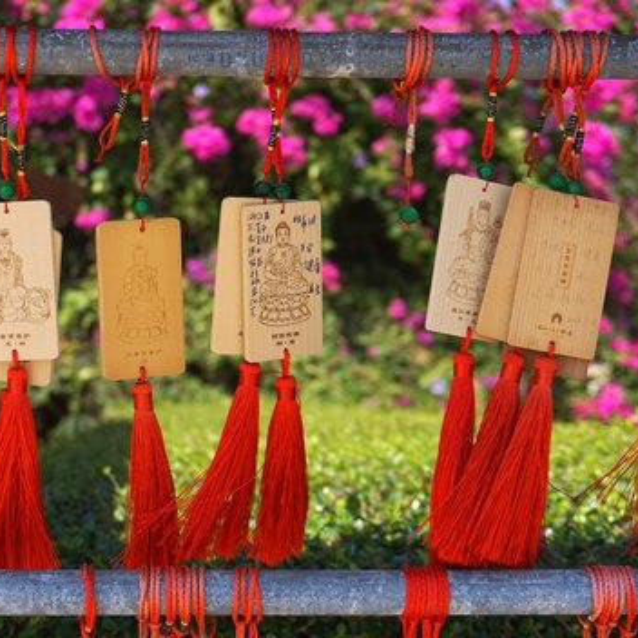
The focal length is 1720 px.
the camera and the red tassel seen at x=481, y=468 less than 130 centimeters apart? Yes.
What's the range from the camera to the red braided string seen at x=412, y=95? About 97.5 centimeters.
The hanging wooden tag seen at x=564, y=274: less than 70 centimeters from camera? No.
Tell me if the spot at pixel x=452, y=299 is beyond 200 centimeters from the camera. No.
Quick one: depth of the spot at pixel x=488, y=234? About 99.3 centimeters.
